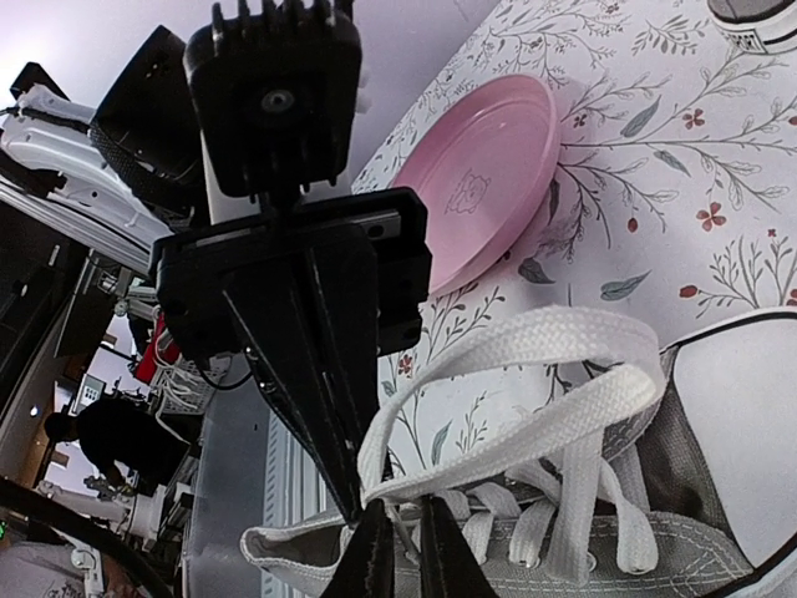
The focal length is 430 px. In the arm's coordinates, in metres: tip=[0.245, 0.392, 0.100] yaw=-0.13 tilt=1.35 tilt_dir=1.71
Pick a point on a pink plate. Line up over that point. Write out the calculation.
Pink plate: at (480, 168)
Spot straight below the gripper: (484, 526)
Offset right in the image: about 0.001 m
Offset up in the image: about 0.263 m
Image right, in the arm's axes = (cos(yaw), sin(yaw)) = (cos(-0.13), sin(-0.13)) = (0.992, -0.130)
Image up, in the arm's axes = (-sin(yaw), cos(yaw)) = (0.130, 0.992)
Move = offset right * image right + offset up * image up = 0.001 * (0.992, -0.130) + 0.263 * (0.130, 0.992) = (0.035, 0.261) m
New position = tip + move = (0.245, 0.392) + (0.035, 0.261) = (0.280, 0.653) m
Length of the move = sqrt(0.035^2 + 0.261^2) = 0.263 m
Lined up before moving (within 0.02 m)? 0.263 >= 0.02, so no
